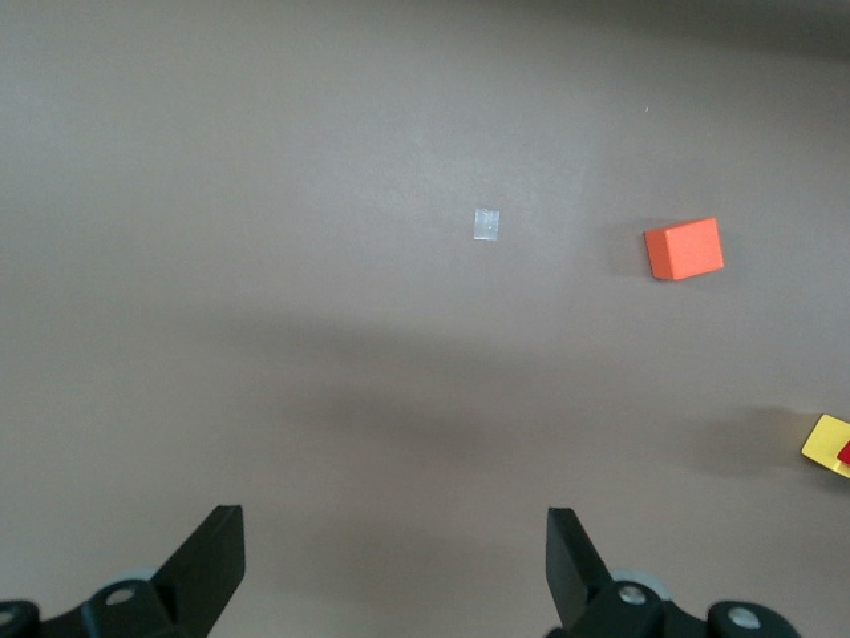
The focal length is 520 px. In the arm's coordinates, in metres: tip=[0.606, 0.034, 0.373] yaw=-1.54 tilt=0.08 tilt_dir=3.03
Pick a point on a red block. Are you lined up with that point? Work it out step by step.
Red block: pixel (685, 249)
Going straight down, the gripper lands at: (423, 324)
Offset right in the picture ≈ 0.250 m
Offset up in the picture ≈ 0.074 m
Picture right, in the arm's axes = (cos(yaw), sin(yaw)) = (cos(-1.54), sin(-1.54)) = (0.031, -1.000)
Picture up, in the arm's axes = (-sin(yaw), cos(yaw)) = (1.000, 0.031)
Move = offset right × picture right + offset up × picture up = 0.250 × (0.031, -1.000) + 0.074 × (1.000, 0.031) = (0.082, -0.248) m
Goal = tip + move = (0.606, 0.034) + (0.082, -0.248) = (0.688, -0.214) m
Distance to move = √(0.082² + (-0.248)²) = 0.261 m
Lined up (within 0.02 m)? 0.261 ≥ 0.02, so no
